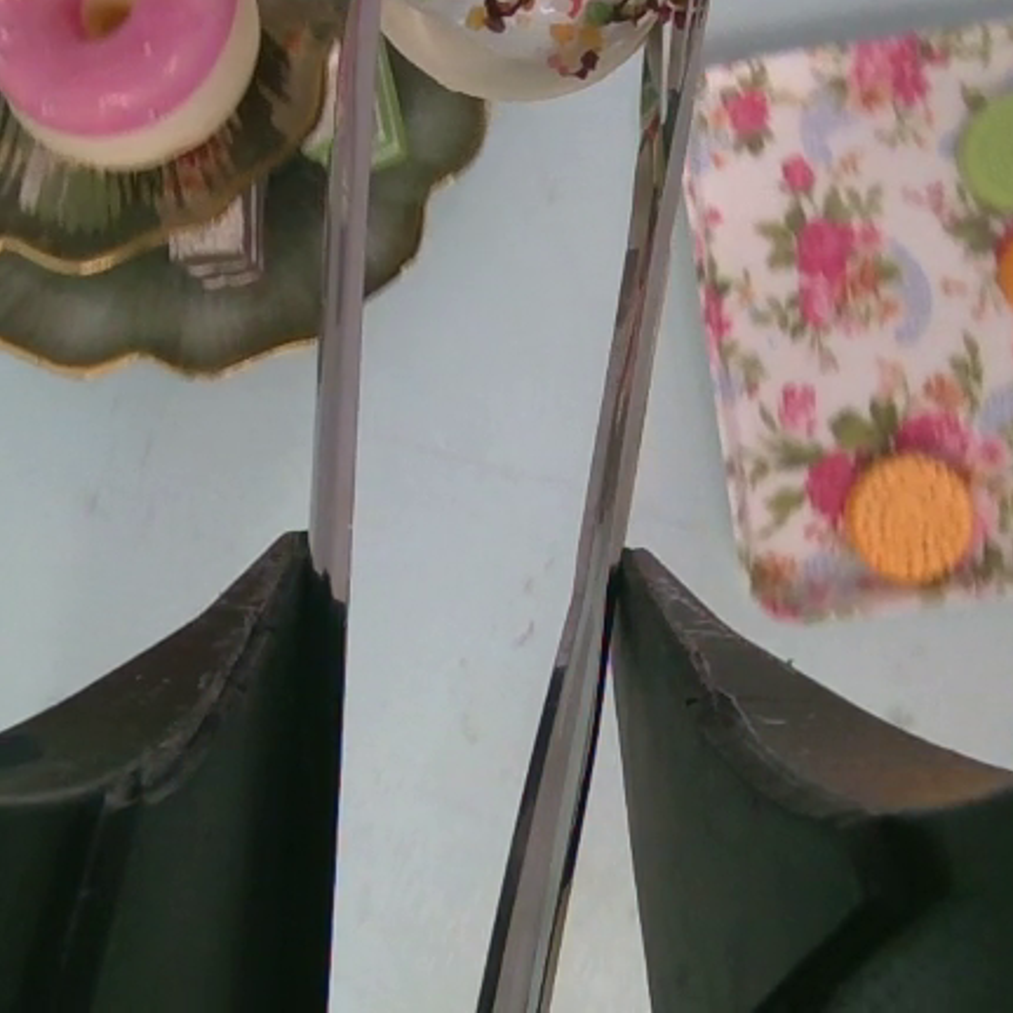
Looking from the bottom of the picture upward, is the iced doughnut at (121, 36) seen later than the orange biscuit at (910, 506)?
yes
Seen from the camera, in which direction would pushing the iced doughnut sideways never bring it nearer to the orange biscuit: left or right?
left
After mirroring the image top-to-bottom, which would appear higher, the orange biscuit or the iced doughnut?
the orange biscuit
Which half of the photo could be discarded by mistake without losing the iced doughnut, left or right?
right
